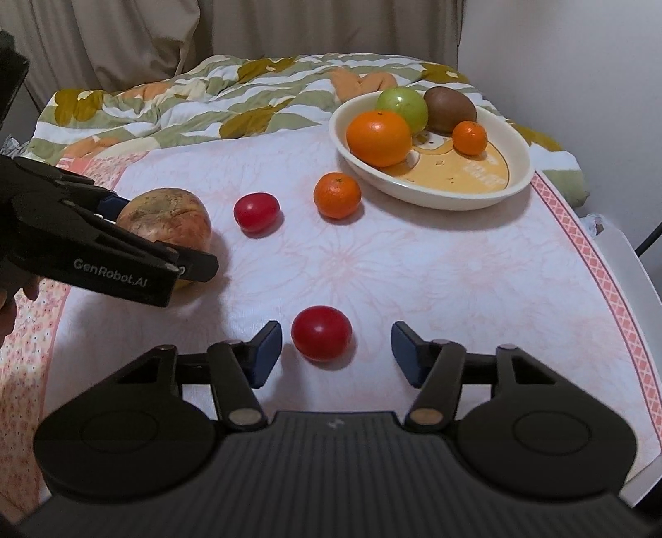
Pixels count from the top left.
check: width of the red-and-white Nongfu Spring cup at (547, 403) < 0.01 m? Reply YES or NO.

This photo doesn't show any red-and-white Nongfu Spring cup.

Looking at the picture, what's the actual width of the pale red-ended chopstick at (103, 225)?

This photo doesn't show any pale red-ended chopstick.

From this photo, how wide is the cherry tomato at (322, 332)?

Something like 0.03 m.

